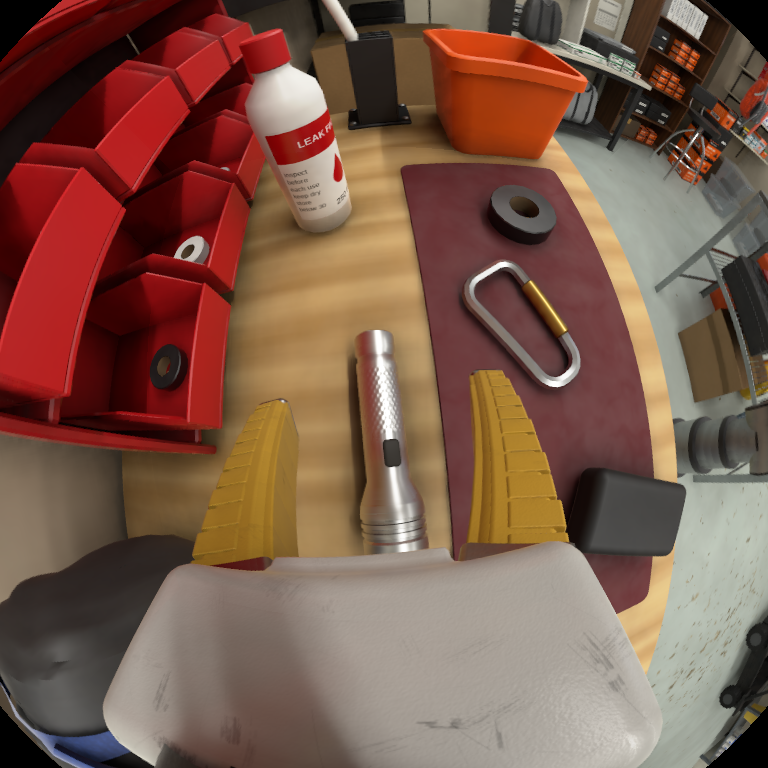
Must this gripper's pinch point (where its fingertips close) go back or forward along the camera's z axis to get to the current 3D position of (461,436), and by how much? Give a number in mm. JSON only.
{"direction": "forward", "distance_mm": 48}

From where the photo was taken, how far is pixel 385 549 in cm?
16.5

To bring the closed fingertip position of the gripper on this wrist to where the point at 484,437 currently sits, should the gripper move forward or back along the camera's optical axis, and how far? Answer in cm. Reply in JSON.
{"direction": "back", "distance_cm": 6.9}

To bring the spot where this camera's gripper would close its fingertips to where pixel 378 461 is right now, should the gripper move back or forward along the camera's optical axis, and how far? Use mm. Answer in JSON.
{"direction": "forward", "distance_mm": 20}

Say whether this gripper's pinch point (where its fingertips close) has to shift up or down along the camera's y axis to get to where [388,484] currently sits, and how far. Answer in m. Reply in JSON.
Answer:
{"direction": "down", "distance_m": 0.049}

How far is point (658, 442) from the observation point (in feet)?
0.651

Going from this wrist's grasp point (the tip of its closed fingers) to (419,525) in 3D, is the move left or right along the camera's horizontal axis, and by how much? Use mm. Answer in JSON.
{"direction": "right", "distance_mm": 25}

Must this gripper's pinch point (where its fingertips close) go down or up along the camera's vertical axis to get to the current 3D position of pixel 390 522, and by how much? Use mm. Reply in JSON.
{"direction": "down", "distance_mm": 70}

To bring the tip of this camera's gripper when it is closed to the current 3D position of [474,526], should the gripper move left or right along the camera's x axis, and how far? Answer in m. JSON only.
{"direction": "right", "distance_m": 0.024}

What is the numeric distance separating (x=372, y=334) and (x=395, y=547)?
0.469ft

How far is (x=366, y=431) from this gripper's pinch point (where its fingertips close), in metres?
0.036

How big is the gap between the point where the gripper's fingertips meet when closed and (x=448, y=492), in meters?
0.092

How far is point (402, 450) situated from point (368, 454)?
22 millimetres

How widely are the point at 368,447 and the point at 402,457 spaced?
23 millimetres

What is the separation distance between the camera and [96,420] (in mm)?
147

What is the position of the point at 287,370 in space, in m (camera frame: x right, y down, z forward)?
(-0.080, -0.011, 0.243)

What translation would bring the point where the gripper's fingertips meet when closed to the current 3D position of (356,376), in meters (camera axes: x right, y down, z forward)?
(-0.019, -0.020, 0.069)

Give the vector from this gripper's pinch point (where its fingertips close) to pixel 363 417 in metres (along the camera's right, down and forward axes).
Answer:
(-0.012, 0.009, 0.036)

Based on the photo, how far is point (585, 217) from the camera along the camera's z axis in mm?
257

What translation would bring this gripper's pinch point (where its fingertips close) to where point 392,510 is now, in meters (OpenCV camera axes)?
(0.007, 0.063, 0.004)
